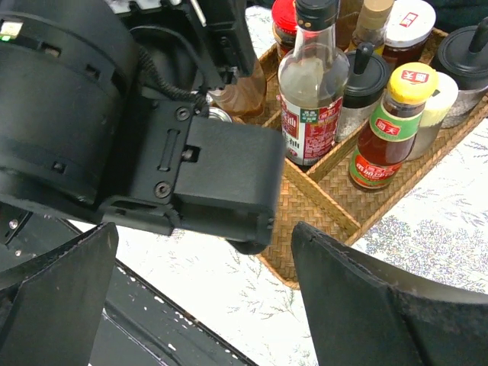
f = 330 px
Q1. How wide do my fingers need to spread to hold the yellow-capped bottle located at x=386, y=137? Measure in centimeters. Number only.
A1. 4.3

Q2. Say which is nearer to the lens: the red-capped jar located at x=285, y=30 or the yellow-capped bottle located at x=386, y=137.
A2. yellow-capped bottle

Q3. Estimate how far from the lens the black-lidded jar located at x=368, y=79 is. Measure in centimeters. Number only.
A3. 34.7

